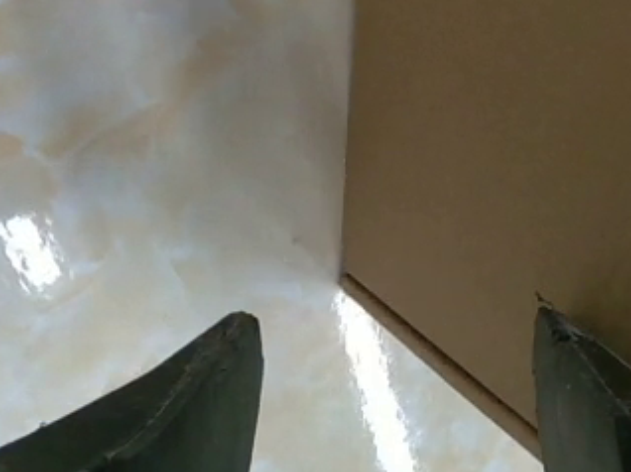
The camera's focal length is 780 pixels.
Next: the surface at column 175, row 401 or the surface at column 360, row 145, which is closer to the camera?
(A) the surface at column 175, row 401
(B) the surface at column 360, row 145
(A)
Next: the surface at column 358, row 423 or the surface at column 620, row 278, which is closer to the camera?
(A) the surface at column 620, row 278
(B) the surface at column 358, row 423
(A)
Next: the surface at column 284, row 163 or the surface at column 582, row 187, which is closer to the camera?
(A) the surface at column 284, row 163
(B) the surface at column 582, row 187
(B)
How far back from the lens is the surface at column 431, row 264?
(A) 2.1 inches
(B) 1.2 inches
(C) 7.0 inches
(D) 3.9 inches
(C)
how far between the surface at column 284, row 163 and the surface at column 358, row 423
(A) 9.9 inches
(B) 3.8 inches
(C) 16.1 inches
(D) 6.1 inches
(B)
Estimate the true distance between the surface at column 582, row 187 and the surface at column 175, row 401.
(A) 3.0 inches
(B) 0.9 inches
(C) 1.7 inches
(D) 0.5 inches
(A)
